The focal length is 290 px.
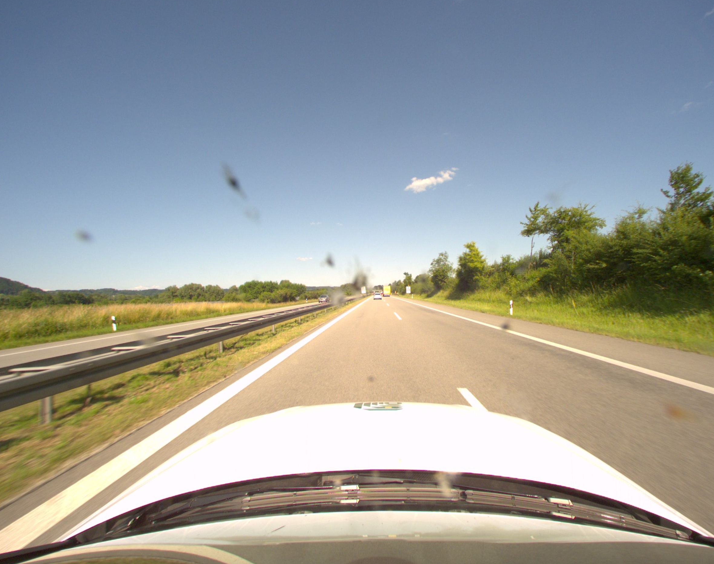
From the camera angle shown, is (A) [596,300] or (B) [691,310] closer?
(B) [691,310]

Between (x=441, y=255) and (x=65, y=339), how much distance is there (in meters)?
51.6

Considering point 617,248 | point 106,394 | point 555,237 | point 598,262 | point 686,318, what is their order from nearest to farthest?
point 106,394, point 686,318, point 617,248, point 598,262, point 555,237

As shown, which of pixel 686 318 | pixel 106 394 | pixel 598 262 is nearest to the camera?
pixel 106 394

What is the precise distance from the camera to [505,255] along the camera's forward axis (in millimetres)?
36040

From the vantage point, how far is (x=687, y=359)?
5.76 m

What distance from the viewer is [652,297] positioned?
38.3 feet

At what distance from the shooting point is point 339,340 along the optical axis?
30.4 ft

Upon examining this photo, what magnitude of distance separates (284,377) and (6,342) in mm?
20415

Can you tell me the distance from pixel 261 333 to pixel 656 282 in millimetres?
16999

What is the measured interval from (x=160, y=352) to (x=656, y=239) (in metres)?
17.9

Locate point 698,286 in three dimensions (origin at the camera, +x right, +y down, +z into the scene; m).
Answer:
(12.77, 0.18, 10.23)

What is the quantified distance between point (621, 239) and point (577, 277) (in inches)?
141

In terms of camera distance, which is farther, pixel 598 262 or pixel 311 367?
pixel 598 262

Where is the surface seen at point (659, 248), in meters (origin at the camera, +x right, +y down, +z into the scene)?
(12.33, -1.33, 11.27)

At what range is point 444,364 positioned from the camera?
19.7 feet

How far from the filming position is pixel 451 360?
6193 mm

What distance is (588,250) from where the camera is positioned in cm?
1635

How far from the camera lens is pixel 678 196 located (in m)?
15.5

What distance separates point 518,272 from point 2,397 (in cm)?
3155

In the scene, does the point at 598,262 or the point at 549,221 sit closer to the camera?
the point at 598,262

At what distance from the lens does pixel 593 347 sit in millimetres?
7287

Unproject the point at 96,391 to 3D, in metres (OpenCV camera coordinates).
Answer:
(-4.09, 1.72, 4.85)
